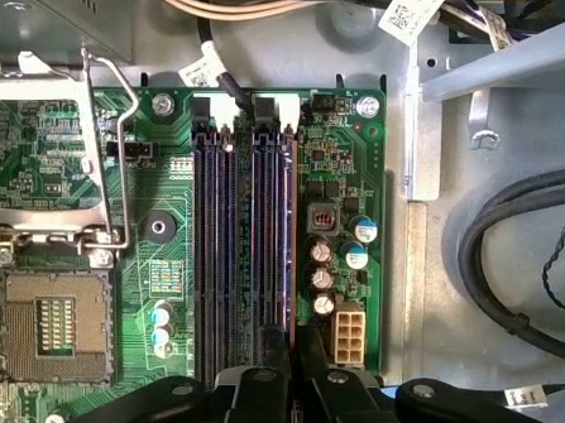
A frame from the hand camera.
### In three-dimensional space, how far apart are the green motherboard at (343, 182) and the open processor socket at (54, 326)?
0.116 m

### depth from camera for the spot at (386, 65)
0.184 m

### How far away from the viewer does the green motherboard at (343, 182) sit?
0.178 m

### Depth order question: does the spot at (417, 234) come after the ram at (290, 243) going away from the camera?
yes

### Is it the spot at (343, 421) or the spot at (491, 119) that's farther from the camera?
the spot at (491, 119)

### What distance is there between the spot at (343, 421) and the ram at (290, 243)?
0.076 m

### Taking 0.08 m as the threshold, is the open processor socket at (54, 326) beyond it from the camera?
yes

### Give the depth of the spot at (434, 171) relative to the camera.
0.184 m

